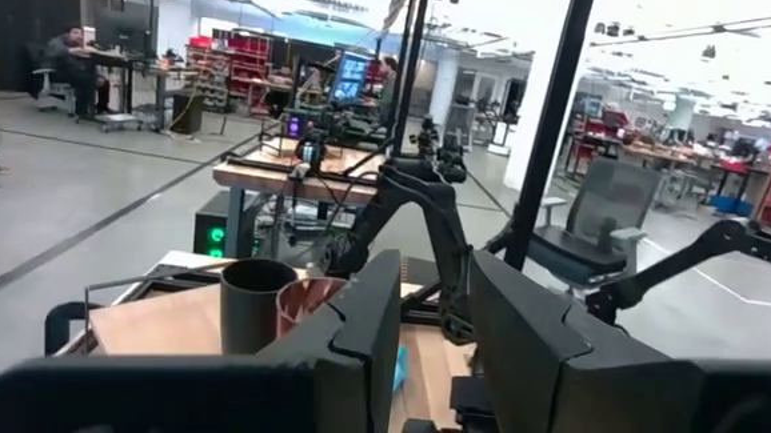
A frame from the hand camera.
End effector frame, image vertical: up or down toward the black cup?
Down.
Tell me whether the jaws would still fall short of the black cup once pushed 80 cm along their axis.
Nope.
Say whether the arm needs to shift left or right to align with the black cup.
Left.
